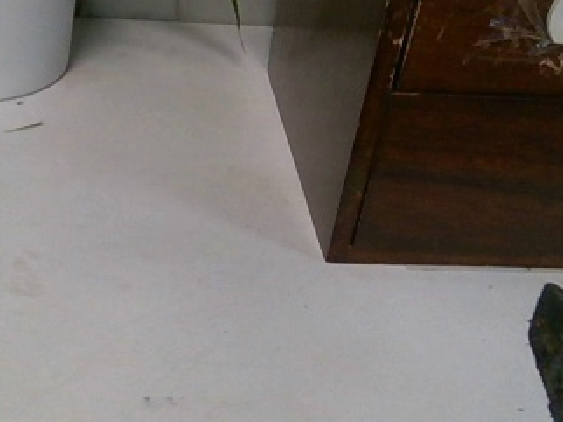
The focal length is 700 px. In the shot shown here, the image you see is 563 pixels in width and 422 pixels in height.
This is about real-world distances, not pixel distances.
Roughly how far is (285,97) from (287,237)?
0.494 ft

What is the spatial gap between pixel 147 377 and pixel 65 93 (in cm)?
29.4

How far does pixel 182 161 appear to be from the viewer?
48.8cm

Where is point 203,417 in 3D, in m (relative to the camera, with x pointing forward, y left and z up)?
(0.318, 0.036, -0.093)

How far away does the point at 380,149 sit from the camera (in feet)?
1.21

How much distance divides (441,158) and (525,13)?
0.08 meters

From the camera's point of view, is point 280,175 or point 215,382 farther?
point 280,175

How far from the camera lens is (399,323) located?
38.7 centimetres

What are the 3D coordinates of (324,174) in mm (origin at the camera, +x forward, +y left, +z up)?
(422, -24, 22)

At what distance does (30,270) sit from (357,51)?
8.34 inches

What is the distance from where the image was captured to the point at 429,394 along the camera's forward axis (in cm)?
35.2

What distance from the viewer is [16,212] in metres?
0.41

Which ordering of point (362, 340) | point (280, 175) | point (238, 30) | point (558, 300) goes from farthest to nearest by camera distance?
point (238, 30) > point (280, 175) > point (362, 340) > point (558, 300)

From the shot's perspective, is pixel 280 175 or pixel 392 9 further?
pixel 280 175

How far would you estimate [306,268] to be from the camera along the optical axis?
0.41 metres

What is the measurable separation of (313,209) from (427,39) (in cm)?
14.3

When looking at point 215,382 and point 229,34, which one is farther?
point 229,34

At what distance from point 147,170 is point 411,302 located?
192mm

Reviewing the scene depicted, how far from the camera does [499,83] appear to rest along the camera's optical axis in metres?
0.35

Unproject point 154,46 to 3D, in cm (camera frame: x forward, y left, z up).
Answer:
(63.5, 11.8, 15.3)

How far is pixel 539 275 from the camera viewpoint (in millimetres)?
436

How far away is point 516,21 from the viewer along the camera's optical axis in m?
0.34

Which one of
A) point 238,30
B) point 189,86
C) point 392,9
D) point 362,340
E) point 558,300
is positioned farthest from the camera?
point 238,30
